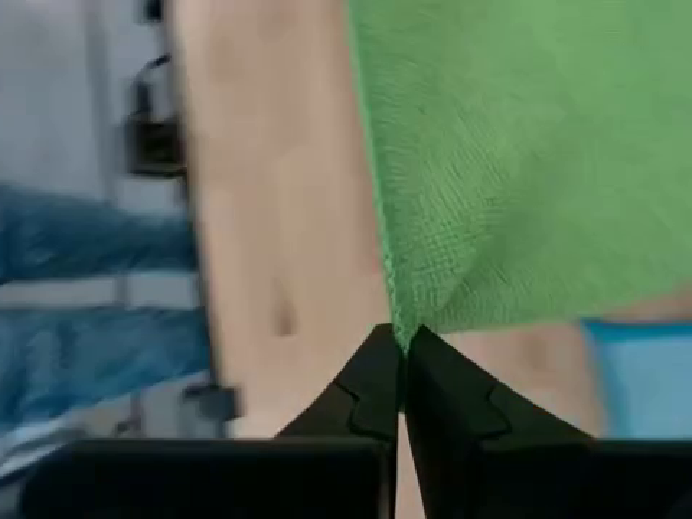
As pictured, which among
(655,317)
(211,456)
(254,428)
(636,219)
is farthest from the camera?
(254,428)

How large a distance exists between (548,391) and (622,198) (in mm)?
107

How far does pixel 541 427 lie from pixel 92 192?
2.565 meters

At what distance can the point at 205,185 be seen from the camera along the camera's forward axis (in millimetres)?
398

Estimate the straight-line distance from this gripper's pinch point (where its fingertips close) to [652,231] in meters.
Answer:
0.136

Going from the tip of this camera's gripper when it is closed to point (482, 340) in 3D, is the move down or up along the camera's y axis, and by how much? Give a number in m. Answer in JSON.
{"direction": "down", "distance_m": 0.026}

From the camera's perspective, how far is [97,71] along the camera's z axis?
220.8 cm

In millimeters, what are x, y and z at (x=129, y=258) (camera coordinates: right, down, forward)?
(-395, -1, 848)

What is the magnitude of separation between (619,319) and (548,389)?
5.1 centimetres

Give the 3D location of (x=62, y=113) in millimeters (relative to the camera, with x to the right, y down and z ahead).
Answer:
(-1474, -761, 2418)

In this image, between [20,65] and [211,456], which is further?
[20,65]

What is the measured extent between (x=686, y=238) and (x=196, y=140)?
35.8cm

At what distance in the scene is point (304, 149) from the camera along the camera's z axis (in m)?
0.331

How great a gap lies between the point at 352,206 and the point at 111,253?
66.2 cm

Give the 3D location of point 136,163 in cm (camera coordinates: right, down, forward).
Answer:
(-16.6, -7.6, 36.9)

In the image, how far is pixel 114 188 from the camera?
2.160m

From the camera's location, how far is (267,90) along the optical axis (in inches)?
13.84

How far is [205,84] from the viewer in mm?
395

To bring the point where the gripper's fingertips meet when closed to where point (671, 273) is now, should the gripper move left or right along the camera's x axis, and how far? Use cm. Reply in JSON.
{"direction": "right", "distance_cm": 11.7}

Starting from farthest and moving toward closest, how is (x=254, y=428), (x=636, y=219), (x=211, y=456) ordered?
(x=254, y=428) > (x=636, y=219) > (x=211, y=456)

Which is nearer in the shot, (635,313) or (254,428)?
(635,313)

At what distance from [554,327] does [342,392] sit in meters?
0.198

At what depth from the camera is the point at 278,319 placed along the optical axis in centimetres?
35.2

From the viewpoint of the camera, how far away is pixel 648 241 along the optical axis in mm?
182

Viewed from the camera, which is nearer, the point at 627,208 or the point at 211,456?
the point at 211,456

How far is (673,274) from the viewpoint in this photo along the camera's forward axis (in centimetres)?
18.1

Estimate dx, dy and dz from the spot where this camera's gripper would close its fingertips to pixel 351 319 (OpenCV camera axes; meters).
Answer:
(-0.008, 0.021, 0.202)
